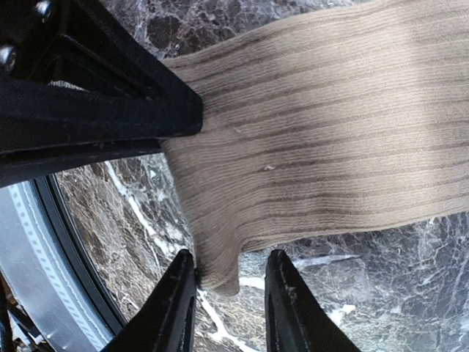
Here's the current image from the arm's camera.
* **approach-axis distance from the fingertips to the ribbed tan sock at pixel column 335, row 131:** 0.024 m
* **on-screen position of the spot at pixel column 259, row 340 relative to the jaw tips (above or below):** below
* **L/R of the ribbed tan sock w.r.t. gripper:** right
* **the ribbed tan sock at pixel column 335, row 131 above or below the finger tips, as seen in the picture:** above
